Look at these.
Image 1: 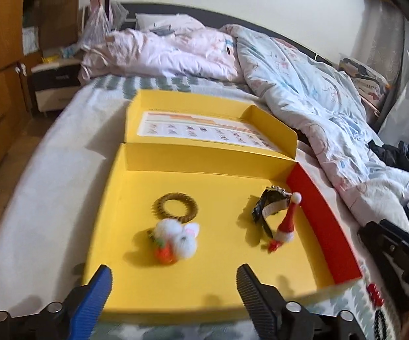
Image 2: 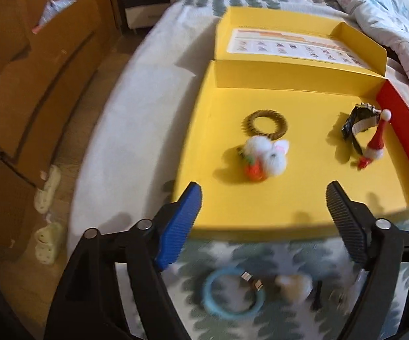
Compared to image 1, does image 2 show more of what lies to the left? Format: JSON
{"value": "yes"}
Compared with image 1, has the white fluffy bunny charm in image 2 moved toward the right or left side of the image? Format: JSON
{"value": "right"}
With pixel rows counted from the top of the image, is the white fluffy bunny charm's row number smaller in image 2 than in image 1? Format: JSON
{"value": "yes"}
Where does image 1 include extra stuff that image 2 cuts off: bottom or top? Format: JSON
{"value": "top"}
